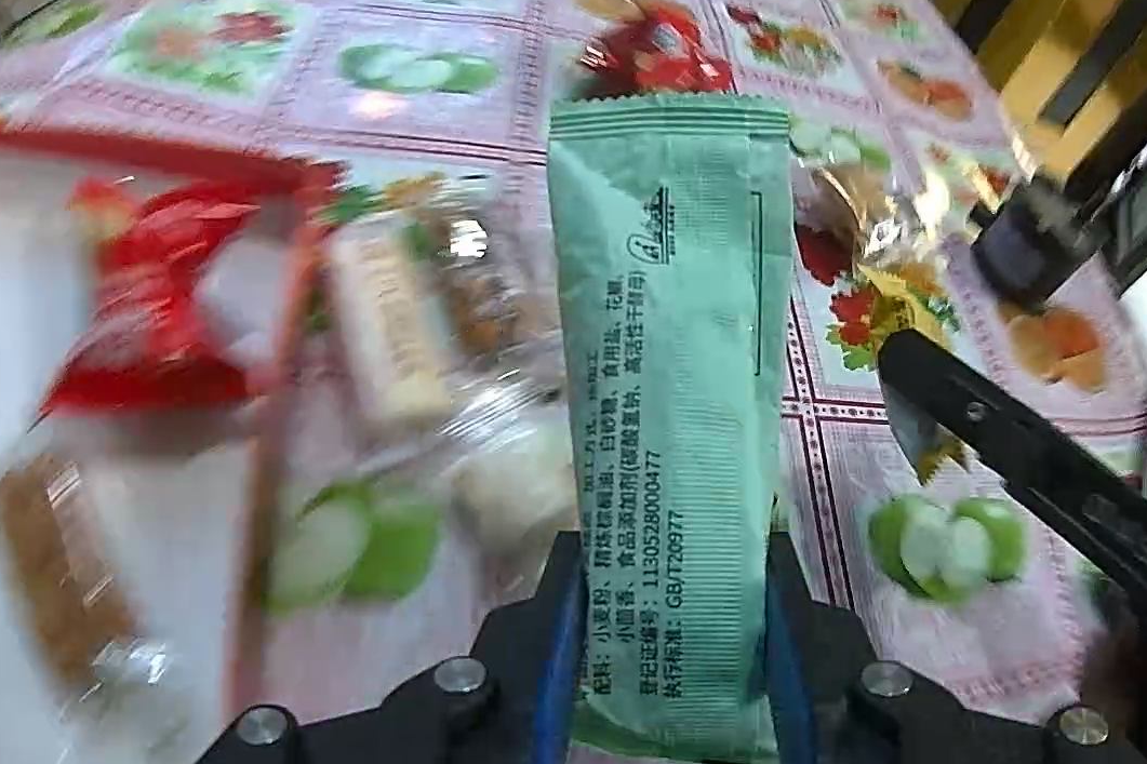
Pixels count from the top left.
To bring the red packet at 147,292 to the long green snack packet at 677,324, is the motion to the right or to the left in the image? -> right
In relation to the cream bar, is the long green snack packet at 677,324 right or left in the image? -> right
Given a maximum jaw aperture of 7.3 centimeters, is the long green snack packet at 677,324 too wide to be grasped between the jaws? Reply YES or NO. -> NO
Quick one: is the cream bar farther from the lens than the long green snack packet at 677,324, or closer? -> farther
